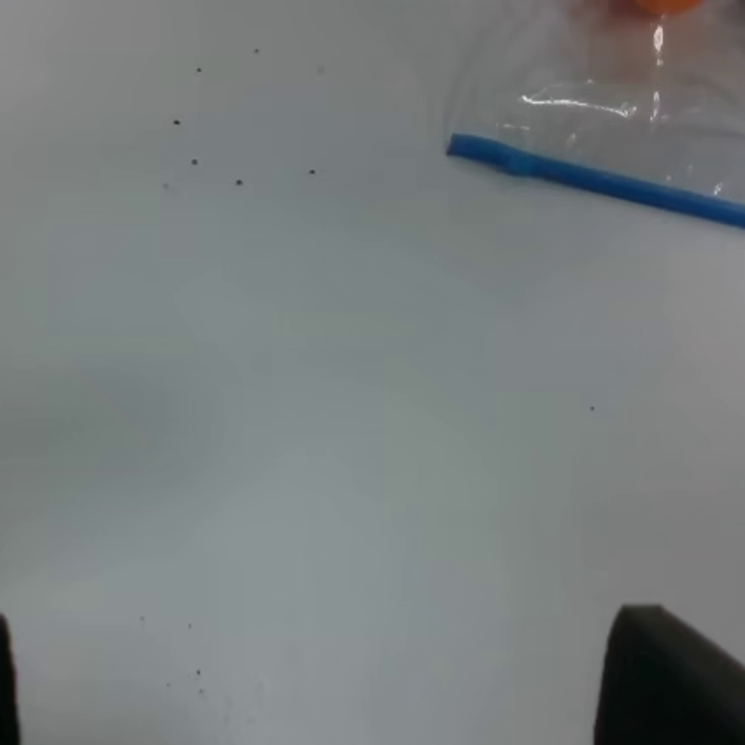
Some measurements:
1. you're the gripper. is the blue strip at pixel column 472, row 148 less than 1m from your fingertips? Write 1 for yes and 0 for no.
1
